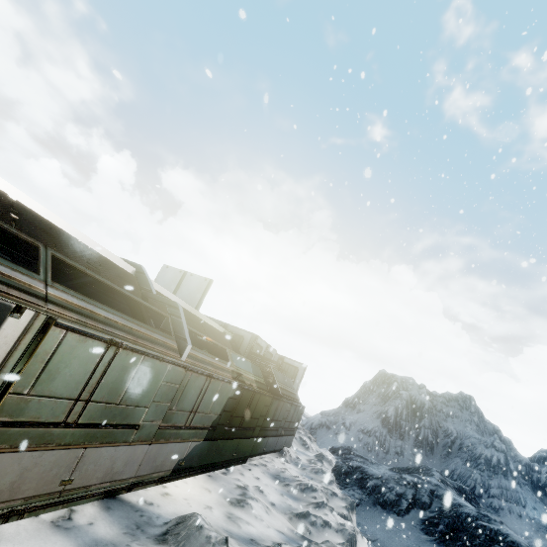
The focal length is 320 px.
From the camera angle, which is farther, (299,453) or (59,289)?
(299,453)

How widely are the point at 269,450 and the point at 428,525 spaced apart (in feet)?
27.7

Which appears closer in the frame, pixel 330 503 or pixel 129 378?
pixel 129 378

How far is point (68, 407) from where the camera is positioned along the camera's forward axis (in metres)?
5.08

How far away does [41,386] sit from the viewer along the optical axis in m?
4.62

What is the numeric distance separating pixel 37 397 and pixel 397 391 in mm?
37648

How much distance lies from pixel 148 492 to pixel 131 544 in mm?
2205

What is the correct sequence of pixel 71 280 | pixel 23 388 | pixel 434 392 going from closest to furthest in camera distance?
pixel 23 388 < pixel 71 280 < pixel 434 392

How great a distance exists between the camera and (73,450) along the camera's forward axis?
535cm

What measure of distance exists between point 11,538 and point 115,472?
6.47 ft

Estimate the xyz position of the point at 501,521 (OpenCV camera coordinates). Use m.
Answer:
(10.82, 11.84, 13.94)

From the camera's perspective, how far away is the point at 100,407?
18.5 ft

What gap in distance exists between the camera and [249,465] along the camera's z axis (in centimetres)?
1281

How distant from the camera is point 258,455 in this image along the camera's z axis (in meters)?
14.0

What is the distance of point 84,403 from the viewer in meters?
5.32

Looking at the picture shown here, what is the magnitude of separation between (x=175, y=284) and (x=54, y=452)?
13377mm

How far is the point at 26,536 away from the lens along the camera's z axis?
458 cm

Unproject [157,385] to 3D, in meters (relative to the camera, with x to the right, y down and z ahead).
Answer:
(-2.47, 2.43, 6.82)

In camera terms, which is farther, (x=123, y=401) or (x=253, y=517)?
(x=253, y=517)

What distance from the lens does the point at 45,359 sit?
4593 millimetres

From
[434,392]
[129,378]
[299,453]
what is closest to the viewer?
[129,378]

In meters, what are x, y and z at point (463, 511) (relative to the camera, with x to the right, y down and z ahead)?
(9.34, 11.76, 14.53)

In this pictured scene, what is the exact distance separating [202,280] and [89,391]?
40.9ft
